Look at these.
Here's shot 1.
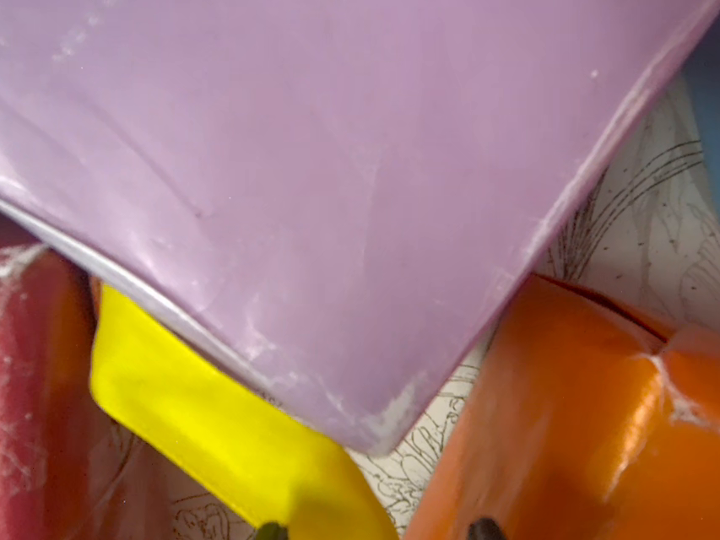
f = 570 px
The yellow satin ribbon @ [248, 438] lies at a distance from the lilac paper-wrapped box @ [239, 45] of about 6 cm.
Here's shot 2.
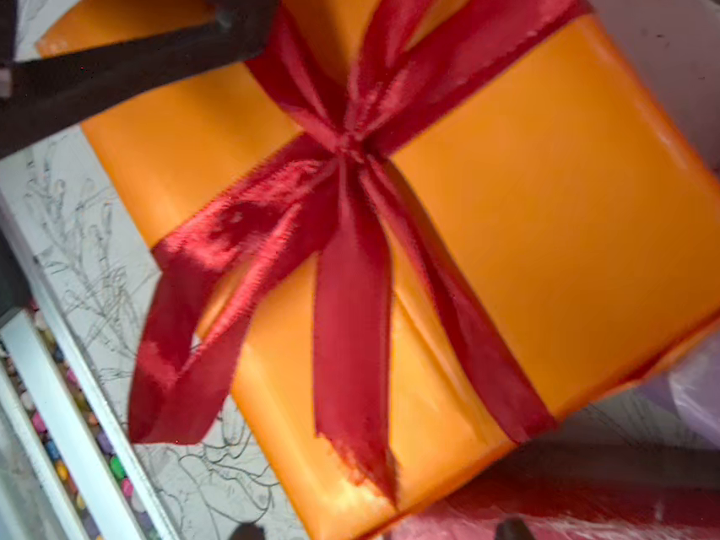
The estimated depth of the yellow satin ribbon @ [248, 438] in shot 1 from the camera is 10 cm.
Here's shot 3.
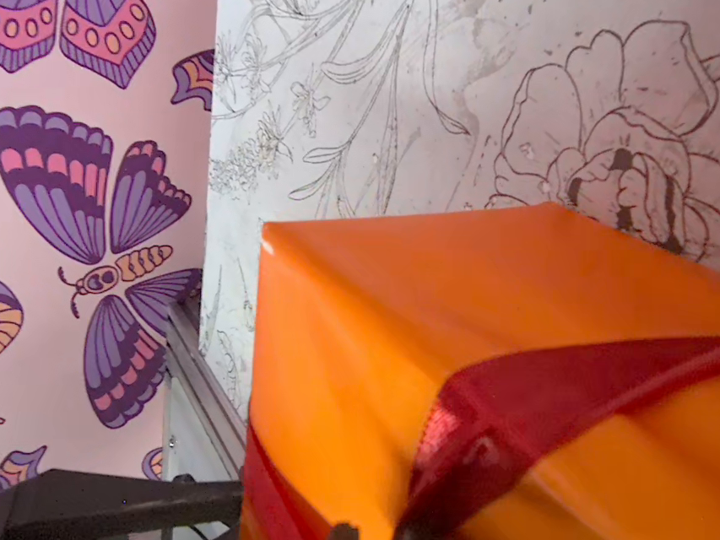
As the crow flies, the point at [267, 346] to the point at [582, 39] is 14 cm.
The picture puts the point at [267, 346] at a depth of 13 cm.
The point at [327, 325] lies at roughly 11 cm from the camera.
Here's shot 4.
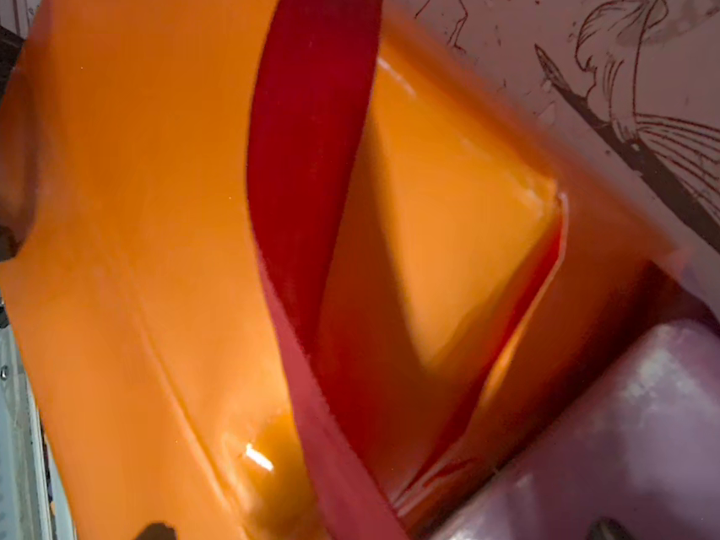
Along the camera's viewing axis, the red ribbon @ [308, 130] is 10 cm out.
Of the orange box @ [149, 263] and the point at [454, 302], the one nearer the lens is the point at [454, 302].
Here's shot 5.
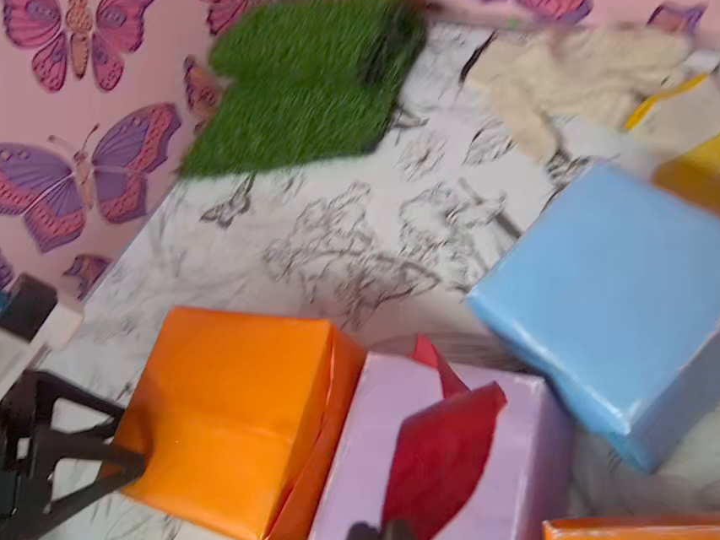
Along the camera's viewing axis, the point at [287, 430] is 38 cm out.
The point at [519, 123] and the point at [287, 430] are 34 cm apart.
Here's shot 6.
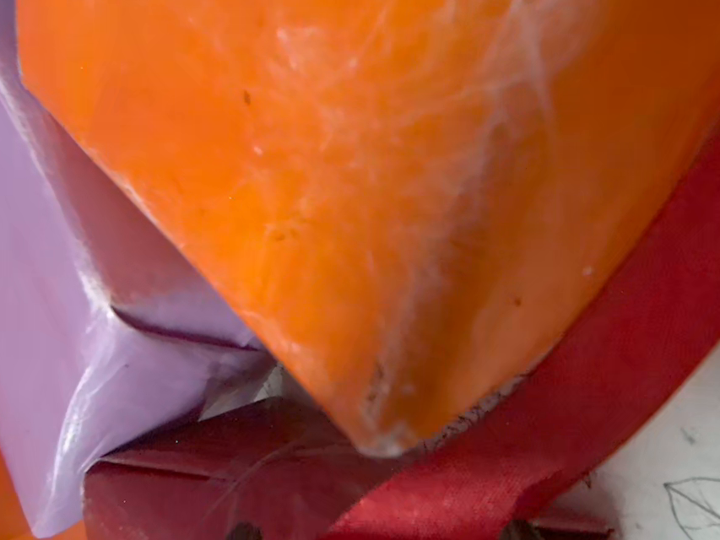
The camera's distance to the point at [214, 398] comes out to 20 cm.
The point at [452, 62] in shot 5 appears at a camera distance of 63 cm.
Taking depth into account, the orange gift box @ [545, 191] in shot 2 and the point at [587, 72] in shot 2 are 3 cm apart.
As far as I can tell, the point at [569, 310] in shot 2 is 14 cm from the camera.
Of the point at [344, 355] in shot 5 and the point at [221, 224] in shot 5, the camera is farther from the point at [221, 224] in shot 5.
